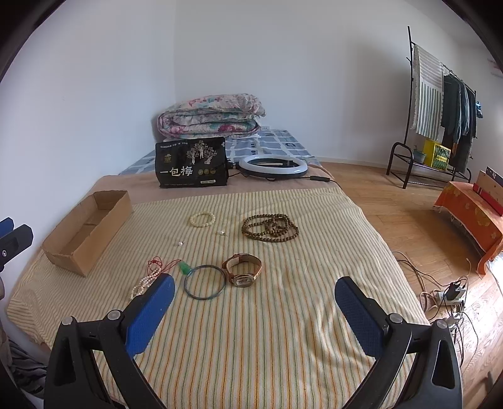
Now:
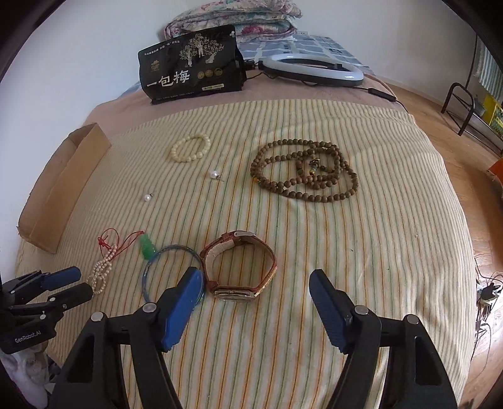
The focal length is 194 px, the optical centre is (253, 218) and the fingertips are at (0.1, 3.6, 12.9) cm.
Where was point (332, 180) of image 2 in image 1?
[284, 231]
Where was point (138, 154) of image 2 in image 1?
[163, 220]
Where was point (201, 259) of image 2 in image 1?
[222, 269]
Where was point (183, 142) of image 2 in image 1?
[196, 216]
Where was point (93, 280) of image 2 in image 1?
[140, 288]
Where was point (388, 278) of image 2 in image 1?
[322, 269]
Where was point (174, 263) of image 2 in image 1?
[205, 274]
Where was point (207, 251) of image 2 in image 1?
[226, 263]
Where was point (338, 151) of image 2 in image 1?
[287, 217]
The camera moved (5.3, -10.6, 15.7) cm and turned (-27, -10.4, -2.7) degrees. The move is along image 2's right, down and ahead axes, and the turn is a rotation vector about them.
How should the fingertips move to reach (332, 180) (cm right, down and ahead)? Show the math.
Match in image 1: (284, 231)
Lens distortion: small
With the camera's turn undone = (284, 231) rotated by (27, 10.4, 2.7) degrees = (328, 136)
Disparity in y = 136 - 180 = -44 px
Pixels from centre = 136 - 218 = -82 px
Depth = (focal length * move down - pixels from centre * move ahead) / disparity = (194 * (-10.6) - (-82) * 15.7) / (-44) = (-2056.4 - (-1287.4)) / (-44) = -769 / (-44) = 17.5 cm
Right of the camera ~ 7.7 cm
Down from the camera ~ -3.7 cm
From the fingertips = (right, down, depth) - fingertips = (7.7, -3.7, 17.5) - (0.1, 3.6, 12.9) = (7.6, -7.3, 4.6) cm
Would the fingertips close on that exact spot? no
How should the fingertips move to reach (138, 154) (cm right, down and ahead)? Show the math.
Match in image 1: (163, 220)
Lens distortion: too large to triangulate
Depth ~ 26.2 cm
Right of the camera ~ -18.6 cm
Down from the camera ~ -10.3 cm
From the fingertips = (right, down, depth) - fingertips = (-18.6, -10.3, 26.2) - (0.1, 3.6, 12.9) = (-18.7, -13.9, 13.3) cm
Would the fingertips close on that exact spot? no
